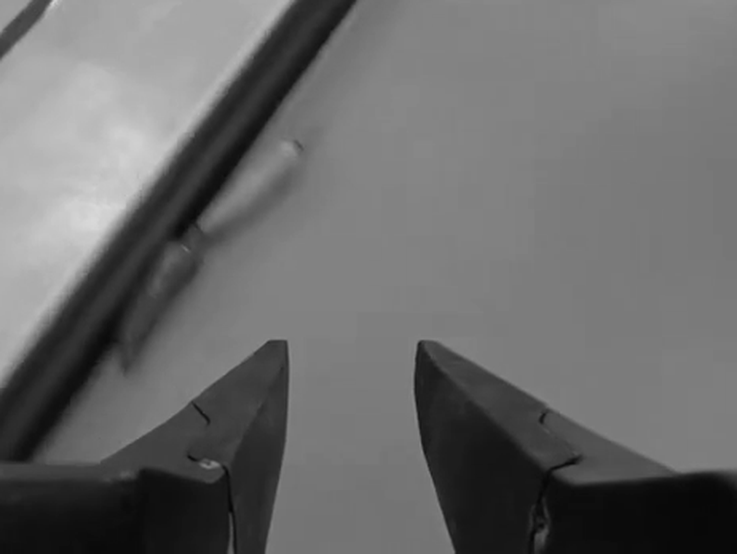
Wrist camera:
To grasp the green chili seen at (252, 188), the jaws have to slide left.
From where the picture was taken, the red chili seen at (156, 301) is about 20 cm away.
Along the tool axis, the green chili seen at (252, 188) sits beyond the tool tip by 12 cm.
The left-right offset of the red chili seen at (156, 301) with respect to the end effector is 7 cm left.
